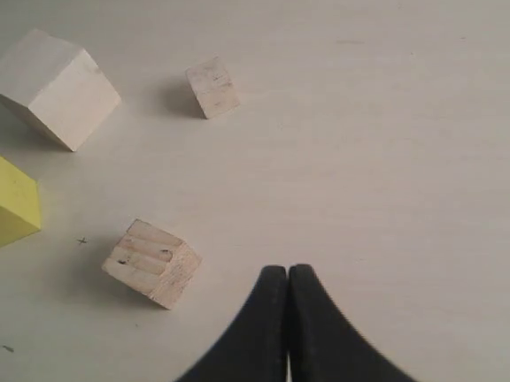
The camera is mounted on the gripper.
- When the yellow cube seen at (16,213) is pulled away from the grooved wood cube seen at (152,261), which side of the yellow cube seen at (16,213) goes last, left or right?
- right
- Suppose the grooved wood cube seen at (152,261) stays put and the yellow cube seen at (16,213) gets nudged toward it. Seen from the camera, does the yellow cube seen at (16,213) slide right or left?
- right
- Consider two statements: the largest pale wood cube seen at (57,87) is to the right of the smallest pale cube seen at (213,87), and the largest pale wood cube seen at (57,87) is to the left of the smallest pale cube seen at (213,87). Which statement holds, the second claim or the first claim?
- the second claim
